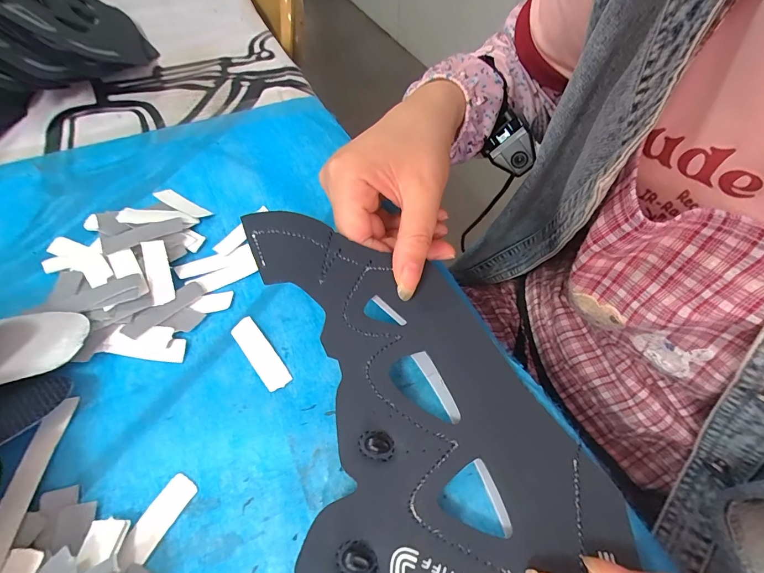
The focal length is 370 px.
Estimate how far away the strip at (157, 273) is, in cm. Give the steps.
Edges: (151, 241), (164, 304)
Physical span: about 3.8 cm
Span in pixels = sqrt((164 - 151)^2 + (304 - 241)^2) = 64 px
Distance from the camera = focal length * physical span / span in pixels = 370 * 3.8 / 64 = 22.0 cm
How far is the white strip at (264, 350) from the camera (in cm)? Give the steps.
Edges: (238, 322), (283, 387)
Physical span: about 4.3 cm
Span in pixels = sqrt((283 - 238)^2 + (387 - 322)^2) = 79 px
Distance from the camera = focal length * physical span / span in pixels = 370 * 4.3 / 79 = 20.1 cm
